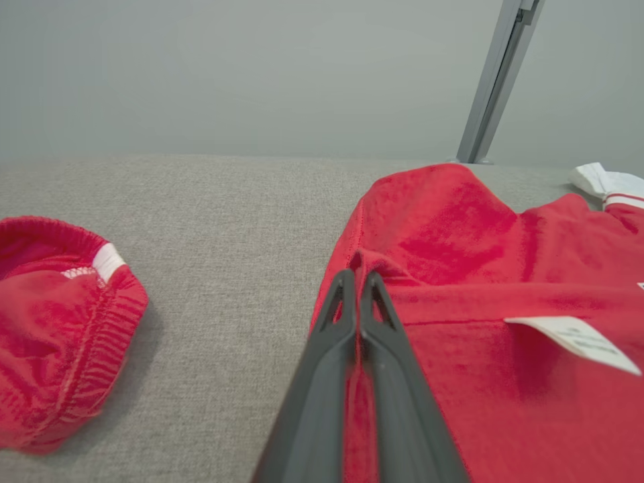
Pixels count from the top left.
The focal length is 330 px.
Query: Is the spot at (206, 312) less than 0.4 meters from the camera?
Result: yes
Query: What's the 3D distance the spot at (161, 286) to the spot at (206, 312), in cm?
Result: 3.3 centimeters
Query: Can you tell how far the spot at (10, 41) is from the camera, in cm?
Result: 44.2 centimeters
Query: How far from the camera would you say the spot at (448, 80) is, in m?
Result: 0.491 meters
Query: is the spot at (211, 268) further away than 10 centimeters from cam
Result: yes
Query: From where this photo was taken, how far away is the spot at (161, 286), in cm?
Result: 18.8 centimeters
